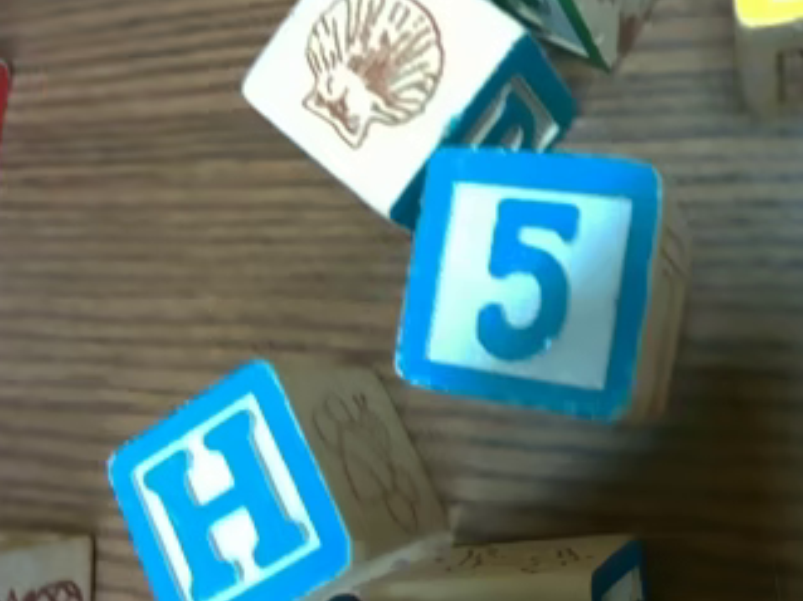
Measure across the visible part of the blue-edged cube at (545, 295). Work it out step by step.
True span ~ 2.9 cm
Opposite edges: (527, 405), (569, 157)
Apparent span = sqrt((569 - 527)**2 + (405 - 157)**2) = 252 px
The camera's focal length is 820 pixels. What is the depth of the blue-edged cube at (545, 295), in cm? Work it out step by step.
Distance = focal length * true span / apparent span = 820 * 2.9 / 252 = 9.4 cm
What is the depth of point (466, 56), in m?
0.100
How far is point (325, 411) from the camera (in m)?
0.112
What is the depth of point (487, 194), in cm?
9.7
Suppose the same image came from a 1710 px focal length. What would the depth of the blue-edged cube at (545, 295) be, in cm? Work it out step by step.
Distance = focal length * true span / apparent span = 1710 * 2.9 / 252 = 19.7 cm
